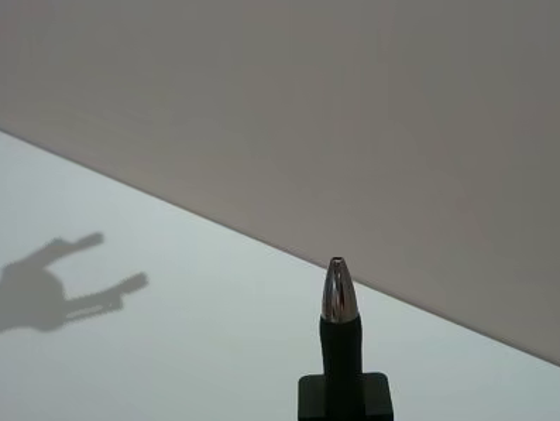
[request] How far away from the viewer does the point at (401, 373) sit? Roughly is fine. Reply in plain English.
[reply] The estimated depth of the point at (401, 373) from the camera is 0.43 meters.
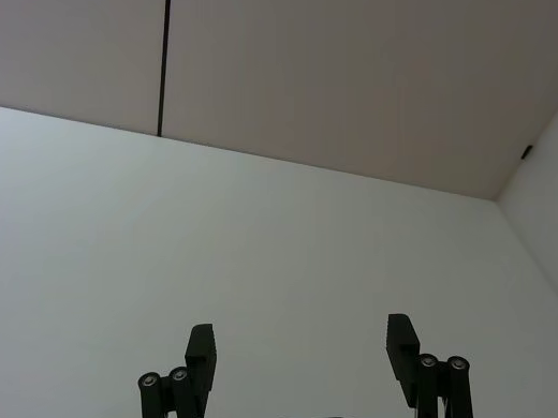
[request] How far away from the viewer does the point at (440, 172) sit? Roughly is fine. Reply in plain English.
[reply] The estimated depth of the point at (440, 172) from the camera is 0.50 meters.
